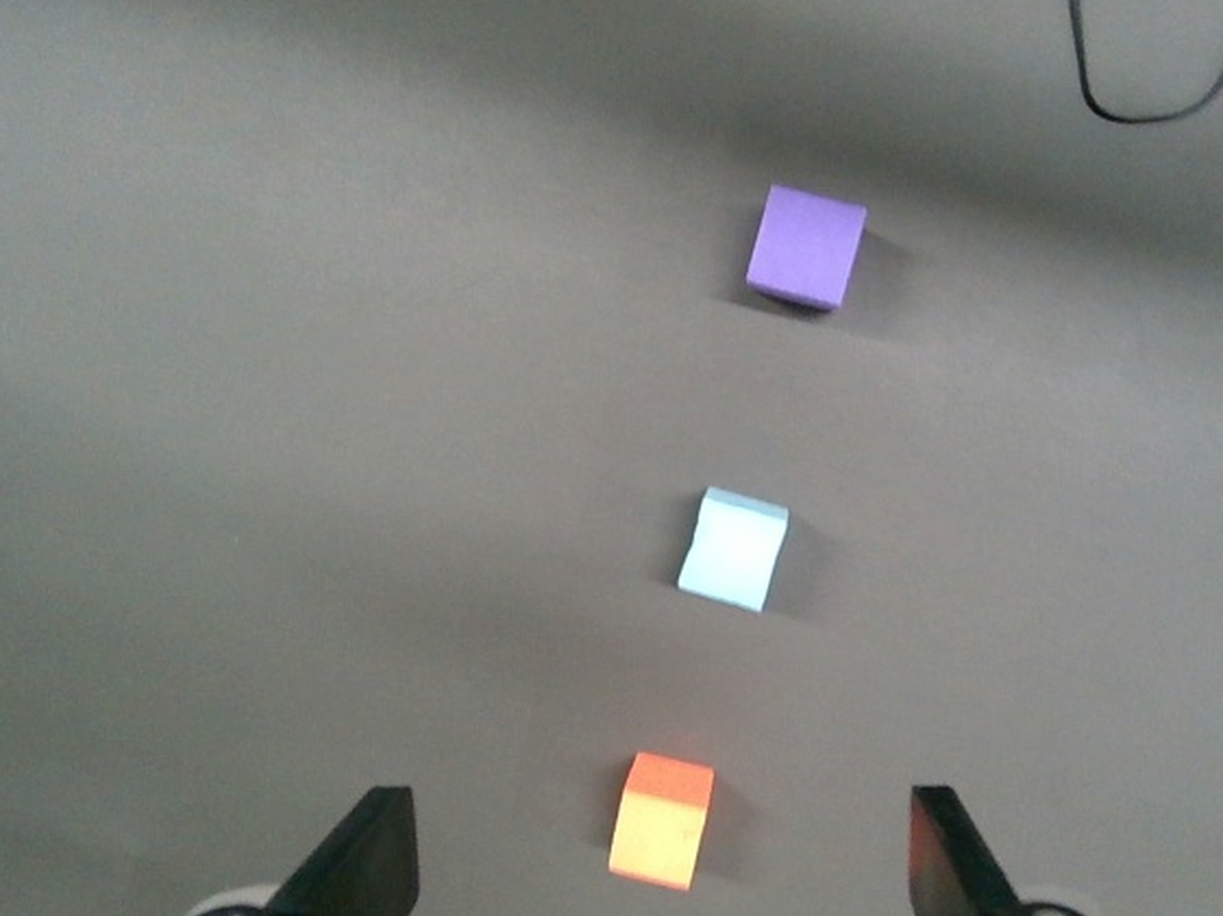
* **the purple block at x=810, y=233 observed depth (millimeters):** 517
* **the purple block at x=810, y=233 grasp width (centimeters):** 6.0
